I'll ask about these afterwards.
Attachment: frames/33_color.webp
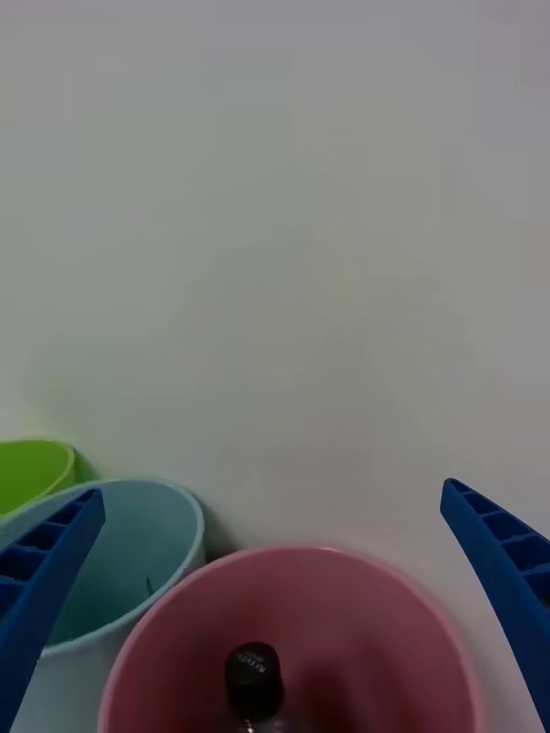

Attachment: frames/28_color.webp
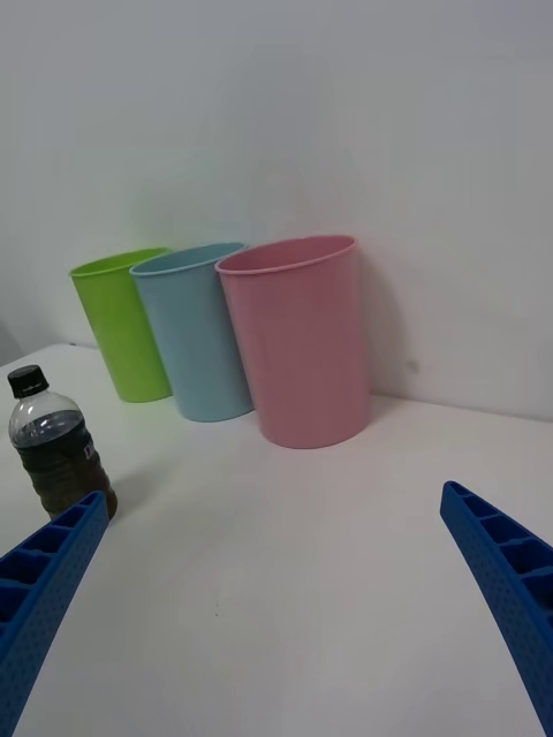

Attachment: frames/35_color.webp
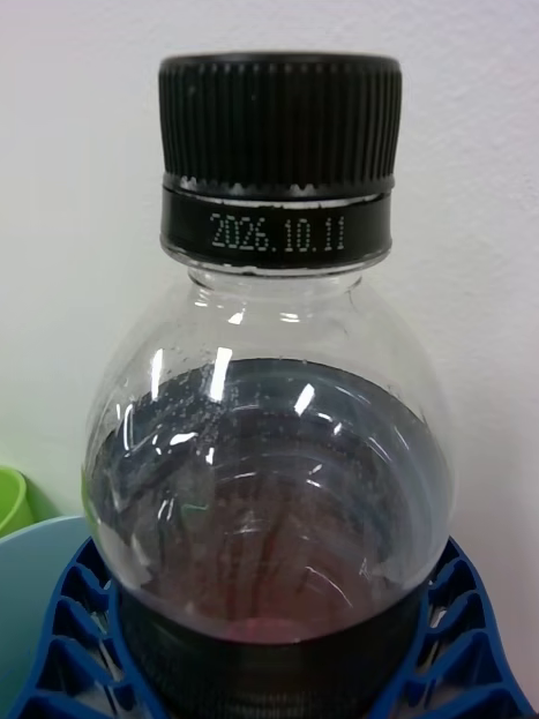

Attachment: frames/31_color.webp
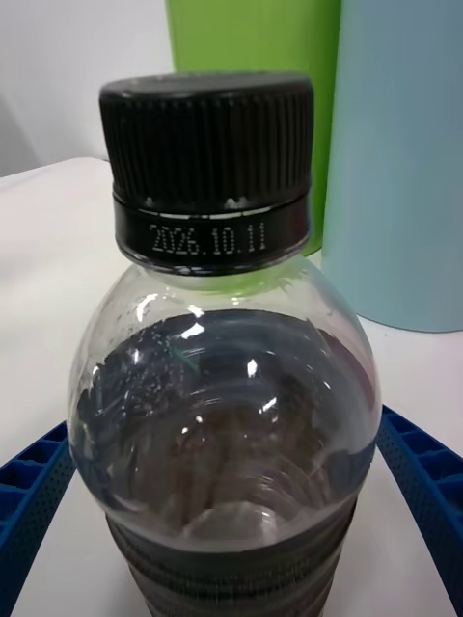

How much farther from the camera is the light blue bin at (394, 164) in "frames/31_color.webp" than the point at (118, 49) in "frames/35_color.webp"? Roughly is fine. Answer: 3 centimetres
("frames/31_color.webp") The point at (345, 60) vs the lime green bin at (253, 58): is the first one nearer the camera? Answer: yes
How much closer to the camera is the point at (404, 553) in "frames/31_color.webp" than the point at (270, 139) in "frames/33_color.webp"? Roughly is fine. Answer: 6 centimetres
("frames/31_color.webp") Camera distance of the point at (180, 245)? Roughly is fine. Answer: approx. 8 centimetres
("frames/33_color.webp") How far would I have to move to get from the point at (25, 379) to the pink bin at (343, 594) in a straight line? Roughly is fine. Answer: approx. 38 centimetres
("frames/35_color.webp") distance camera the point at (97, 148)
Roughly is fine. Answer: approx. 22 centimetres
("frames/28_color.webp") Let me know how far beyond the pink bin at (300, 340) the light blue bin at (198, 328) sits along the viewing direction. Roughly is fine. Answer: approx. 10 centimetres
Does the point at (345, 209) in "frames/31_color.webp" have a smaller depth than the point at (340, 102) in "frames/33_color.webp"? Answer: no
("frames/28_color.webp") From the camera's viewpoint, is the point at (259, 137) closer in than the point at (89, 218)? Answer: yes
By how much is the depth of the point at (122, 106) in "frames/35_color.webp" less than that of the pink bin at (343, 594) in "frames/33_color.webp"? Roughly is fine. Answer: 7 centimetres
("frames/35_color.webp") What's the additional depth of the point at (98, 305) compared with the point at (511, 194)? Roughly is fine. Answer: approx. 9 centimetres
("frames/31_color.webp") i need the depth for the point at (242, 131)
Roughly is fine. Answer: approx. 7 centimetres
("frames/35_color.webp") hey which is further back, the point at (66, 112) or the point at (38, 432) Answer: the point at (38, 432)
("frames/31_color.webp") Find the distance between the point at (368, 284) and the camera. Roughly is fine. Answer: approx. 28 centimetres
